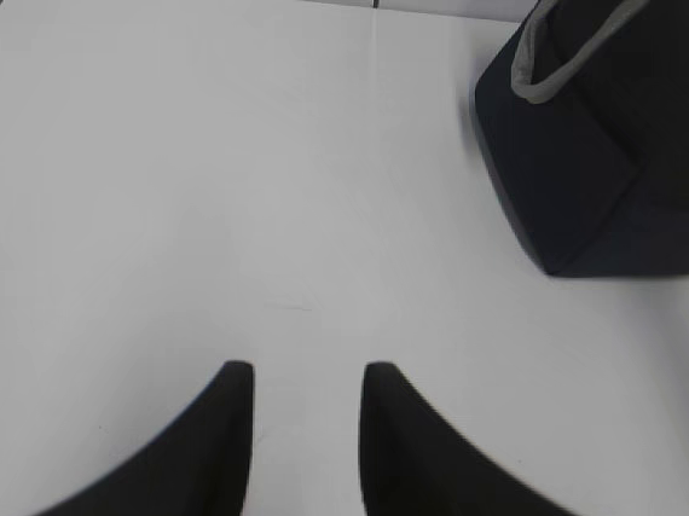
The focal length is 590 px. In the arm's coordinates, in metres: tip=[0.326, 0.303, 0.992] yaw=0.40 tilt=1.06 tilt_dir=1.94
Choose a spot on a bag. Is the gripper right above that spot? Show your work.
Bag: pixel (580, 102)
Going straight down, the gripper lands: below the image
Offset right in the image ~ 0.206 m
Offset up in the image ~ 0.320 m
Image right, in the arm's axes = (cos(yaw), sin(yaw)) = (cos(0.40), sin(0.40)) = (0.921, 0.389)
Image up, in the arm's axes = (-sin(yaw), cos(yaw)) = (-0.389, 0.921)
Move = offset right * image right + offset up * image up = 0.206 * (0.921, 0.389) + 0.320 * (-0.389, 0.921) = (0.065, 0.375) m
Goal = tip + move = (0.326, 0.303) + (0.065, 0.375) = (0.391, 0.678) m
Length of the move = sqrt(0.065**2 + 0.375**2) = 0.381 m
Lined up (within 0.02 m)? 0.381 >= 0.02, so no
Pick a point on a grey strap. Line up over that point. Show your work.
Grey strap: pixel (537, 93)
Going straight down, the gripper lands: below the image
Offset right in the image ~ 0.190 m
Offset up in the image ~ 0.357 m
Image right, in the arm's axes = (cos(yaw), sin(yaw)) = (cos(0.40), sin(0.40)) = (0.921, 0.389)
Image up, in the arm's axes = (-sin(yaw), cos(yaw)) = (-0.389, 0.921)
Move = offset right * image right + offset up * image up = 0.190 * (0.921, 0.389) + 0.357 * (-0.389, 0.921) = (0.036, 0.403) m
Goal = tip + move = (0.326, 0.303) + (0.036, 0.403) = (0.362, 0.706) m
Length of the move = sqrt(0.036**2 + 0.403**2) = 0.405 m
Lined up before moving (within 0.02 m)? 0.405 >= 0.02, so no
